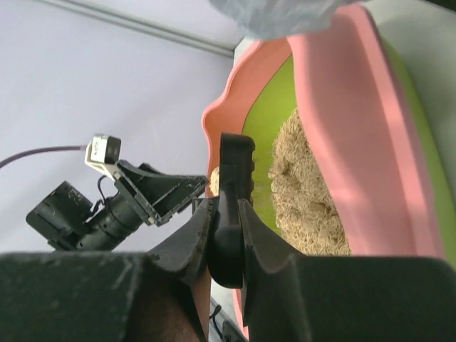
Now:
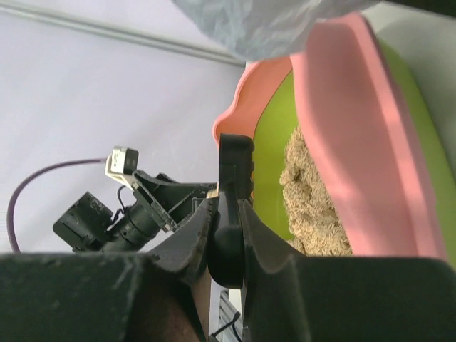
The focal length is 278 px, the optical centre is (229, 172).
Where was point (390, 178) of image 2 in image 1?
[390, 175]
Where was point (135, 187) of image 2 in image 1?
[117, 178]
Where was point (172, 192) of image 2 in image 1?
[156, 183]
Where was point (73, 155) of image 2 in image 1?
[49, 141]
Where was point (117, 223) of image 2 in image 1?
[96, 215]
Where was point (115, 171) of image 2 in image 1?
[95, 160]
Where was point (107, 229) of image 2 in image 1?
[86, 221]
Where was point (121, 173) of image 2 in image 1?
[102, 162]
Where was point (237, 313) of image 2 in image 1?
[218, 307]
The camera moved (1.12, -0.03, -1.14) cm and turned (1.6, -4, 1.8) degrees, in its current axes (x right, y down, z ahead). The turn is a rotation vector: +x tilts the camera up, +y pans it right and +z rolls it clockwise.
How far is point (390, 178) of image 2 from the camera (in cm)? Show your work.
Same point in image 1: (390, 175)
Lens distortion: small
Without the rotation = (390, 175) rotated by (-1.6, 4, -1.8) degrees = (417, 177)
Shift in x = 417 - 390 = 27 px
Pixels from centre = 417 - 229 = 188 px
Depth = (focal length × move right - pixels from centre × move ahead) / shift = (278 × 1.12 - 188 × (-1.14)) / 27 = (311.36 - (-214.32)) / 27 = 525.68 / 27 = 19.5 cm
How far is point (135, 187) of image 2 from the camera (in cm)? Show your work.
Same point in image 1: (117, 178)
Lens distortion: small
Without the rotation = (117, 178) rotated by (-1.6, 4, -1.8) degrees = (139, 189)
Shift in x = 139 - 135 = 4 px, too small to triangulate
Depth by eye ≈ 39.3 cm
